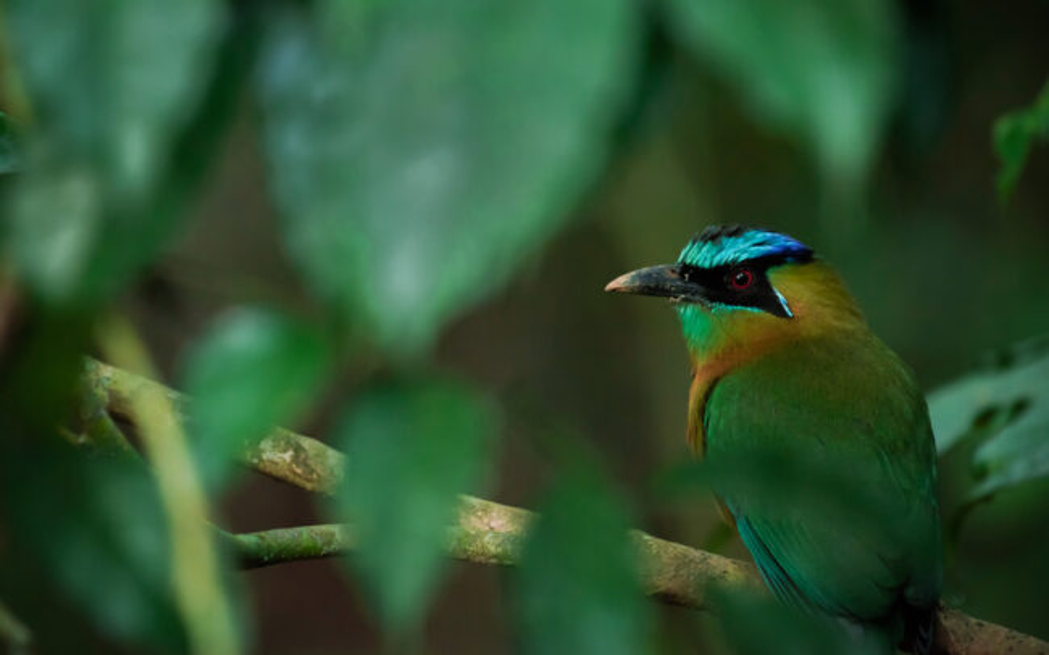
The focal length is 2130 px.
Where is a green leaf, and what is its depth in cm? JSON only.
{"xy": [410, 486], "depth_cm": 46.7}
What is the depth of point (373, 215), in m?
0.46
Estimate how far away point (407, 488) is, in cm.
46.7
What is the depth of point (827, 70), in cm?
47.1
